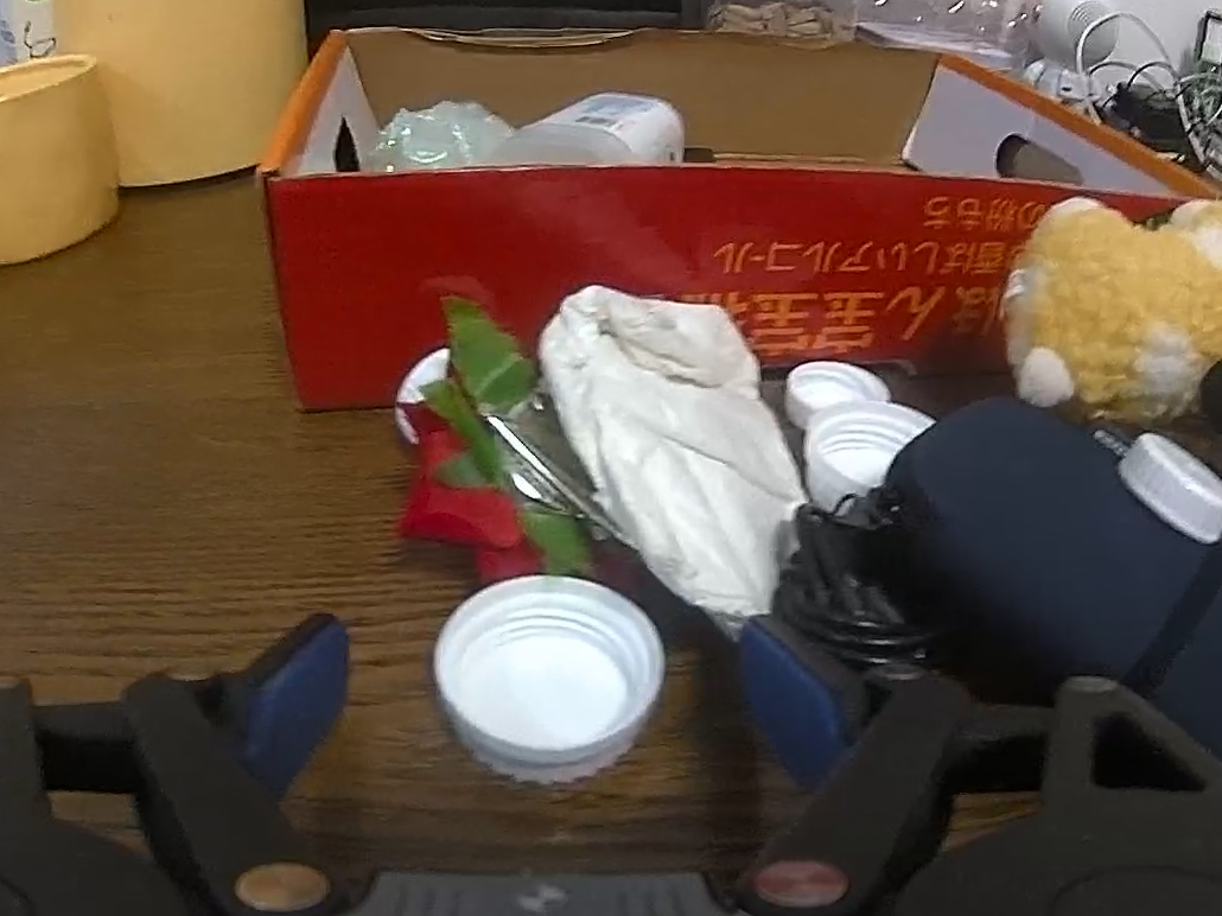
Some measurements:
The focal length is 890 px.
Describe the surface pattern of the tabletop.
It has a dark brown wood-grain pattern with fine streaks.
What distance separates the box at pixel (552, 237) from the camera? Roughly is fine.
about 23 cm
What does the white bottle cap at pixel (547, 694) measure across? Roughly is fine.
about 4 cm
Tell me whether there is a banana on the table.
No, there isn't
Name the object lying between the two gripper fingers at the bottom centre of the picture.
A white screw cap
